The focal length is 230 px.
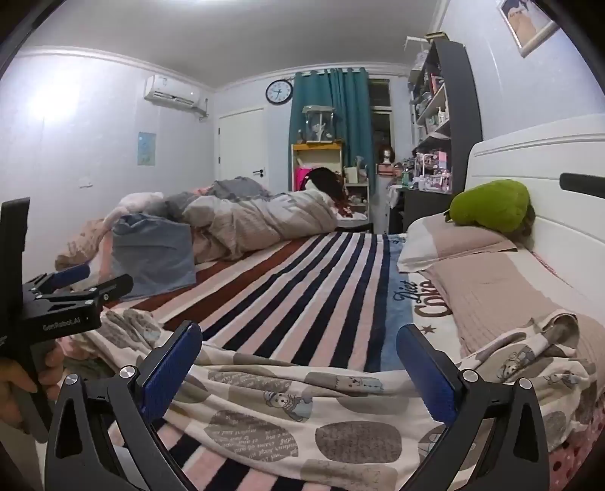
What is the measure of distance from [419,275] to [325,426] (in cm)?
64.1

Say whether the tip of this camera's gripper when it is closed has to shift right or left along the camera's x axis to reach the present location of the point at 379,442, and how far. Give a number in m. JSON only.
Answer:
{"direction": "right", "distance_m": 0.102}

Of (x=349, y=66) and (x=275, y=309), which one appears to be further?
(x=349, y=66)

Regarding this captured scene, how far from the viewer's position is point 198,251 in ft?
2.80

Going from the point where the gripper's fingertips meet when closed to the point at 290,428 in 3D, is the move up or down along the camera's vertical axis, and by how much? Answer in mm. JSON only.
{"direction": "down", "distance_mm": 184}

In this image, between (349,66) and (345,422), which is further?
(349,66)

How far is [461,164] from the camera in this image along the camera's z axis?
3.804ft

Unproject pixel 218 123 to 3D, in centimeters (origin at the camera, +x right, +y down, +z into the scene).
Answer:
(-129.0, -223.8, 327.4)

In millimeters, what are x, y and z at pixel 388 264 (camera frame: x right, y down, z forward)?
(358, 28, 856)

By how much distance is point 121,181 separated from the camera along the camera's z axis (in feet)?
6.35

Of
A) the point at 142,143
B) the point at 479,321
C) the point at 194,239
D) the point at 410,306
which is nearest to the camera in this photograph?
the point at 479,321

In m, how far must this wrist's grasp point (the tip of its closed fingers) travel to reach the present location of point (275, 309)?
0.46

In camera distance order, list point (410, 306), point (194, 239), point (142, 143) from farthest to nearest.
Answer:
point (142, 143) > point (194, 239) > point (410, 306)

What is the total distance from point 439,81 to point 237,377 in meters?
2.31

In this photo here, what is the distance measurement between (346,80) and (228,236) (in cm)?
297.6

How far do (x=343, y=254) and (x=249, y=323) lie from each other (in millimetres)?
606

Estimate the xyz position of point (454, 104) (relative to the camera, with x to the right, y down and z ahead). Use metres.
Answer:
(1.073, -1.037, 1.038)

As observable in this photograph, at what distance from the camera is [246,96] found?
3.00 meters

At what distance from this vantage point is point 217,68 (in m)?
2.41

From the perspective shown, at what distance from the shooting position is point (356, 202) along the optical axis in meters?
2.80

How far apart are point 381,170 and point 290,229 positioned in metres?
2.23

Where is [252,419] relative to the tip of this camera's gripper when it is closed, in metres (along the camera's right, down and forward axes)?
(-0.058, 0.176, 0.116)

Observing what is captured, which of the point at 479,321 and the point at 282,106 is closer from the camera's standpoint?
the point at 479,321

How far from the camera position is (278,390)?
0.29 metres

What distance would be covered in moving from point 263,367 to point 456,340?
38.9cm

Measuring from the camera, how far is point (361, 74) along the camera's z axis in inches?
92.99

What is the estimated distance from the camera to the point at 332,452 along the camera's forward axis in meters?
0.20
